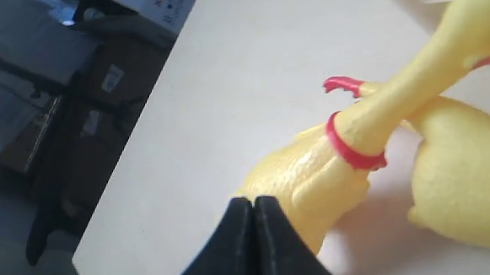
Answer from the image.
(1) Is the target, the chicken seen at (469,166), left or right of where the fingers are?
Solution: Right.
(2) how far till the fingertips are even with the chicken seen at (469,166)
Solution: 10.3cm.
